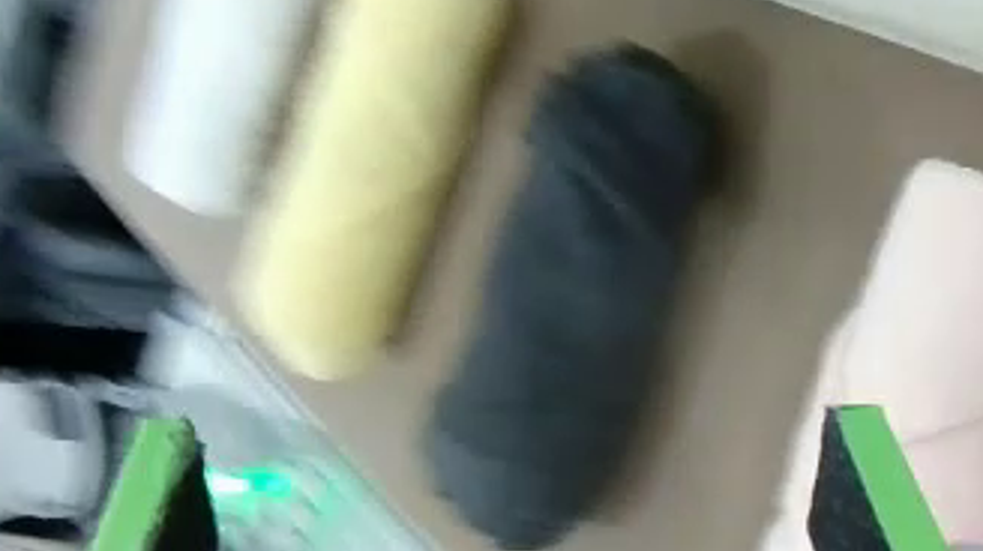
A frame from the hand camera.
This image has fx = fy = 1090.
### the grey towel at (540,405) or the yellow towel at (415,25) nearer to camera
the grey towel

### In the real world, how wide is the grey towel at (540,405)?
0.074 meters

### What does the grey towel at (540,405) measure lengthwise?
0.212 meters

